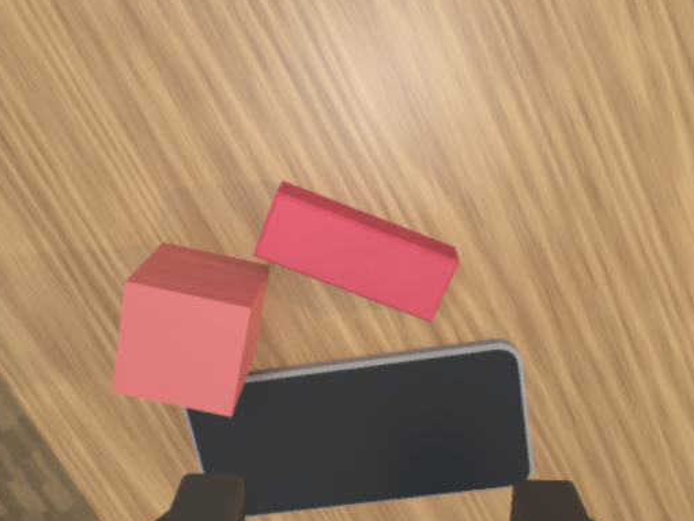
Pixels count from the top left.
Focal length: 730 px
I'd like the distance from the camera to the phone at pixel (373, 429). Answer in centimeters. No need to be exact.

33 cm.

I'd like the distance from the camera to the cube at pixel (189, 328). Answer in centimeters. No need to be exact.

28 cm.

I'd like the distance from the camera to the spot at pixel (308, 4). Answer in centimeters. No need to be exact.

28 cm.

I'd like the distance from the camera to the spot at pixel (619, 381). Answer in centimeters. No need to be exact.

33 cm.

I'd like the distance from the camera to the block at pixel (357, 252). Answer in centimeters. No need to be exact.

29 cm.

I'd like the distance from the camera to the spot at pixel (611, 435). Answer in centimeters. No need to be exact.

34 cm.

